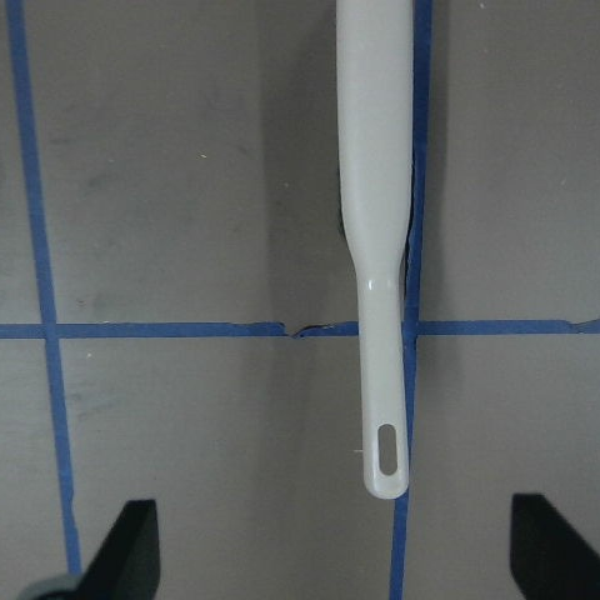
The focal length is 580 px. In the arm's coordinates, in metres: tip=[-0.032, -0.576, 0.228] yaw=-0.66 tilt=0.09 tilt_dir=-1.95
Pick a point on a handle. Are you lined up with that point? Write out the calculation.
Handle: at (374, 28)
Where the gripper would land: (299, 327)
Offset right in the image ~ 0.037 m
Offset up in the image ~ 0.169 m
Image right, in the arm's axes = (cos(yaw), sin(yaw)) = (cos(-0.66), sin(-0.66)) = (0.790, -0.613)
Image up, in the arm's axes = (-sin(yaw), cos(yaw)) = (0.613, 0.790)
Move = offset right * image right + offset up * image up = 0.037 * (0.790, -0.613) + 0.169 * (0.613, 0.790) = (0.133, 0.111) m
Goal = tip + move = (-0.032, -0.576) + (0.133, 0.111) = (0.101, -0.465) m
Distance to move = sqrt(0.133**2 + 0.111**2) = 0.173 m
Lined up (within 0.02 m)? 0.173 >= 0.02, so no
